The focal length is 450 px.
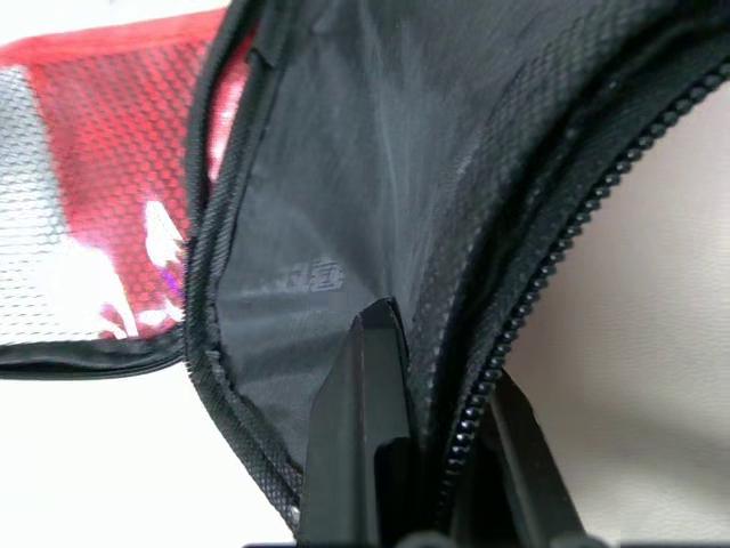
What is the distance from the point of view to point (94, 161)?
0.502 ft

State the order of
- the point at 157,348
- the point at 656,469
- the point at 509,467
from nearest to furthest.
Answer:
the point at 509,467
the point at 656,469
the point at 157,348

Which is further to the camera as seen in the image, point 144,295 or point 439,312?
point 144,295

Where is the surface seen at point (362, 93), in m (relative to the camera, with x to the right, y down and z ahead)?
(0.000, -0.049, 0.120)

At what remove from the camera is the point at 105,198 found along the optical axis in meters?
0.152

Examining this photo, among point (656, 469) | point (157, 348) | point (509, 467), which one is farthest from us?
point (157, 348)

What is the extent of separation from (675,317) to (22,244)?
20.2 centimetres

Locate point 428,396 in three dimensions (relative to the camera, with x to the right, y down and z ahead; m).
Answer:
(0.009, 0.017, 0.062)

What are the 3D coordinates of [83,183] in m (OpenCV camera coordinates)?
(-0.097, -0.032, 0.154)

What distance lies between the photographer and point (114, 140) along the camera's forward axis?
151 mm

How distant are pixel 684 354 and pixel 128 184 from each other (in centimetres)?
16.6

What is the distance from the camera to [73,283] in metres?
0.154

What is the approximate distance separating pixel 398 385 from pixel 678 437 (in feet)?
0.246

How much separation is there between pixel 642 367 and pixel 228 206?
4.55 inches

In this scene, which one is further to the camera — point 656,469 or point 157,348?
point 157,348

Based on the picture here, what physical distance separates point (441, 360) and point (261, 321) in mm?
73

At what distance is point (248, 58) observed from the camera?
13.3 centimetres

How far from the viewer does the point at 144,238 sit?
0.147 m

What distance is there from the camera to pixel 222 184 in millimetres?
133

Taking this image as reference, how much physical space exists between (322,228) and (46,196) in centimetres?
10.9

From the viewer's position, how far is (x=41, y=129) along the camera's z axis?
0.513 feet

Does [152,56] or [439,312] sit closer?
[439,312]

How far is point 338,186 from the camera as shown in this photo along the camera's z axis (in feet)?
0.393
